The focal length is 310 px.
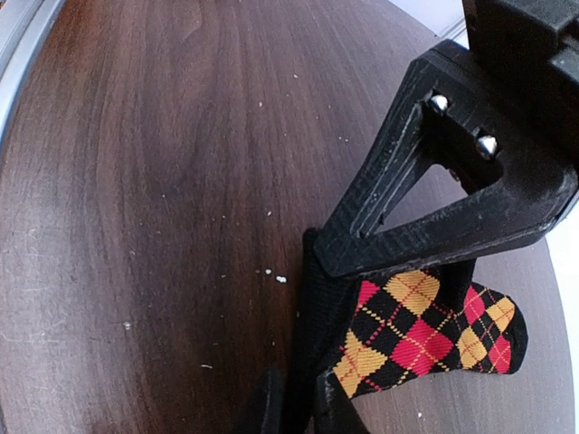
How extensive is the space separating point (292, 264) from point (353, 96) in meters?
0.156

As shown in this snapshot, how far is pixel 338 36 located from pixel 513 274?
0.326 metres

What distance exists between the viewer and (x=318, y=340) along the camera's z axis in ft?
0.317

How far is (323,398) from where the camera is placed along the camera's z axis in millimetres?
70

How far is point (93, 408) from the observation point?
0.077m

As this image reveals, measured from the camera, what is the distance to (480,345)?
7.77 inches

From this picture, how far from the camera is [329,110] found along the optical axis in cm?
20.7

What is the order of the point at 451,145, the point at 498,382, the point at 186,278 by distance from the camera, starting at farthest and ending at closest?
the point at 498,382 > the point at 186,278 > the point at 451,145

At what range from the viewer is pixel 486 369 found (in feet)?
0.638

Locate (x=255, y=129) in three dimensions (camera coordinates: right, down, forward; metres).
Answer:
(-0.021, -0.047, 0.164)

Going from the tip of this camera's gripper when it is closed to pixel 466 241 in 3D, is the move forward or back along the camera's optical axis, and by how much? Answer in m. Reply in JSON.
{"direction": "back", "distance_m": 0.019}

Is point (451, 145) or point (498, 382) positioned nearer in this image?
point (451, 145)

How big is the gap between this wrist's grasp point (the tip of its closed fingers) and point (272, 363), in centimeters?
3.1

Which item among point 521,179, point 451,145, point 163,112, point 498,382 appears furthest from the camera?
point 498,382

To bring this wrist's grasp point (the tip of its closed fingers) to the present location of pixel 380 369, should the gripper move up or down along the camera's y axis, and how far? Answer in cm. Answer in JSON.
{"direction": "down", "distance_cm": 2.6}

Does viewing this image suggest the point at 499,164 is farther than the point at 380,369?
No

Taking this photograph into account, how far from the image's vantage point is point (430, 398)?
15.7 cm

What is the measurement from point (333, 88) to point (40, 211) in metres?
0.208

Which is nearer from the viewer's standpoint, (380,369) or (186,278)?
(186,278)

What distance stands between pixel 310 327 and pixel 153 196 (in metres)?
0.083

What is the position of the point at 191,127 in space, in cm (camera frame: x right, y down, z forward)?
(-5.1, -4.4, 14.3)

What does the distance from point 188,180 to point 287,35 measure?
16.4cm

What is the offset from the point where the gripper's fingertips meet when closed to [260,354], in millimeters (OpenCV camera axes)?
(-16, 4, 27)

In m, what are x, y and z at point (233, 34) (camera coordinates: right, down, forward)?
(-0.042, -0.127, 0.189)

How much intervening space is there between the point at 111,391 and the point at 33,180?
0.287ft

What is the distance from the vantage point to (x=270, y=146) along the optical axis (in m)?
0.165

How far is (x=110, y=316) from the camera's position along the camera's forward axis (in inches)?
3.71
